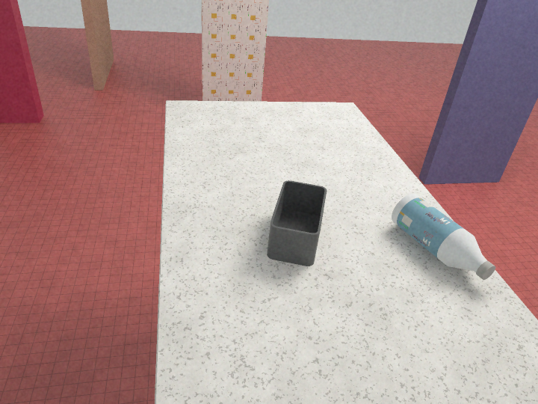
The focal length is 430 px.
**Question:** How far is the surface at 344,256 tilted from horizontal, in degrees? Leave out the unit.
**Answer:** 0

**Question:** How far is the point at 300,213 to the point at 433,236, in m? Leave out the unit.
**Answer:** 0.251

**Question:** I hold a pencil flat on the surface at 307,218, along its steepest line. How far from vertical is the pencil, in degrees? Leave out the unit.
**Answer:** 90

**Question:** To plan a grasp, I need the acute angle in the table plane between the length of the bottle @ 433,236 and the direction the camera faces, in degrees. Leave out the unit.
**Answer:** 33

